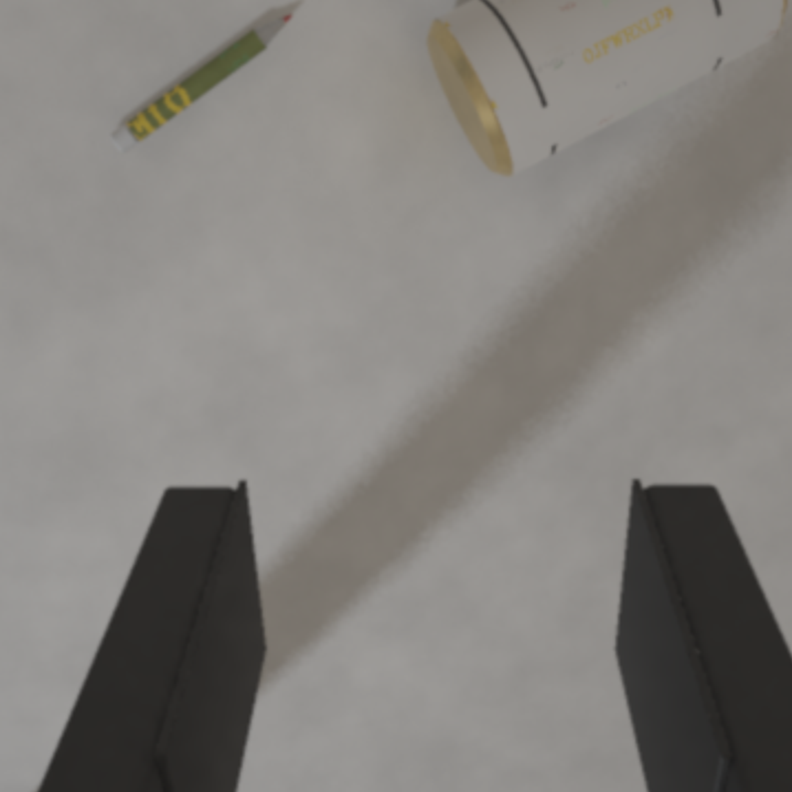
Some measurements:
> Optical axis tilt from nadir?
28°
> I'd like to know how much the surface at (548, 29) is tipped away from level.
31°
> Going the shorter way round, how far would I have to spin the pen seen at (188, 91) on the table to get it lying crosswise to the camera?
34°
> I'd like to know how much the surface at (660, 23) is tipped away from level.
2°
